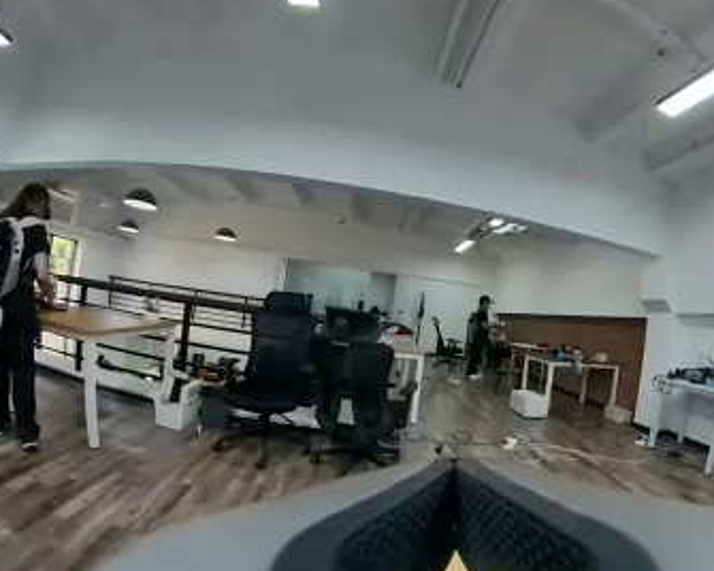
[INFO] pixel 612,111 distance from lens (cm): 231
[INFO] depth reading for pixel 489,169 (cm): 276
[INFO] pixel 455,371 depth estimate (cm): 524
[INFO] more distant of pixel 508,444 / pixel 484,260: pixel 484,260
[INFO] depth at pixel 423,284 (cm): 513
[INFO] depth of pixel 418,327 (cm): 512
